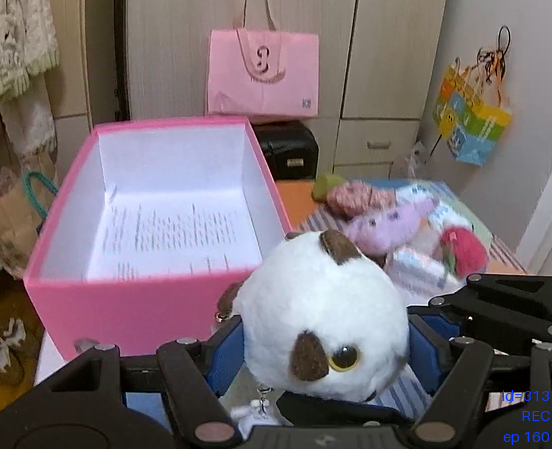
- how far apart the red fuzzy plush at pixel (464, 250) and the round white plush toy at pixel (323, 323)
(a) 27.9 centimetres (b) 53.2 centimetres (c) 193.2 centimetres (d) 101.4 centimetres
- (a) 27.9 centimetres
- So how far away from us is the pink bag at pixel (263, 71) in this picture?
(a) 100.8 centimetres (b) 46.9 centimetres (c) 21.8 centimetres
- (a) 100.8 centimetres
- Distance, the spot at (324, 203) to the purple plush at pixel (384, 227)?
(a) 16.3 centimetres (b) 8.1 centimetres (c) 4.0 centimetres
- (a) 16.3 centimetres
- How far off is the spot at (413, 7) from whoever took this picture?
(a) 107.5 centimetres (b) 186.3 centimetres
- (a) 107.5 centimetres
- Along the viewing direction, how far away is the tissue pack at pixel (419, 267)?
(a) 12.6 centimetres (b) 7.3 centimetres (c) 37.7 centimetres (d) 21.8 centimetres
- (c) 37.7 centimetres
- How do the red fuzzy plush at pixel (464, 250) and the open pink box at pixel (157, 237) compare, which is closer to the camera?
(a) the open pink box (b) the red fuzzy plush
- (b) the red fuzzy plush
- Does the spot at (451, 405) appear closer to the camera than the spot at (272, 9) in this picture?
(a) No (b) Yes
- (b) Yes
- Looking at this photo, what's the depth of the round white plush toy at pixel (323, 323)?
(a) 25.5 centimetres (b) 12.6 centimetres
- (b) 12.6 centimetres
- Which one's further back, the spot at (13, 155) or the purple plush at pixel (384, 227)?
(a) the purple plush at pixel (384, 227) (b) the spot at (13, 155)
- (b) the spot at (13, 155)
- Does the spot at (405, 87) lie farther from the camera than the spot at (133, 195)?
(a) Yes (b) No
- (a) Yes
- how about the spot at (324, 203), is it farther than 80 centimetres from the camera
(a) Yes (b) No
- (b) No
